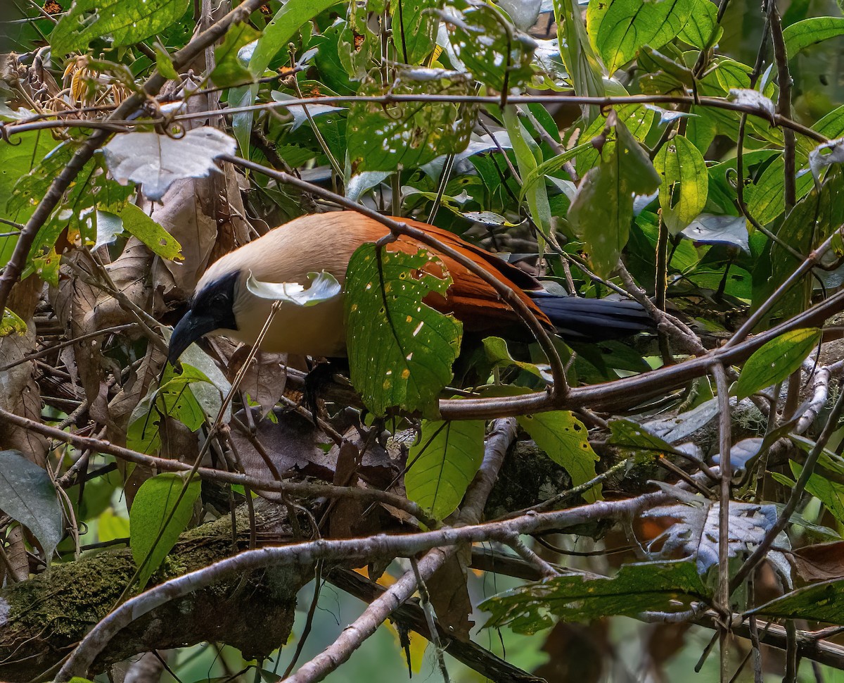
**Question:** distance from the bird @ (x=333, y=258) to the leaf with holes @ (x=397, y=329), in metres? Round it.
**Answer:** 0.25 m

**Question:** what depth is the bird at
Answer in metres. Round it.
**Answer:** 0.89 m

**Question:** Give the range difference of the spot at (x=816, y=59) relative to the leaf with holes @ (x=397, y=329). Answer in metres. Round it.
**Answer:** 0.41 m

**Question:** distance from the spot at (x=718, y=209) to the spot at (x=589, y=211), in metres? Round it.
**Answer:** 0.42 m

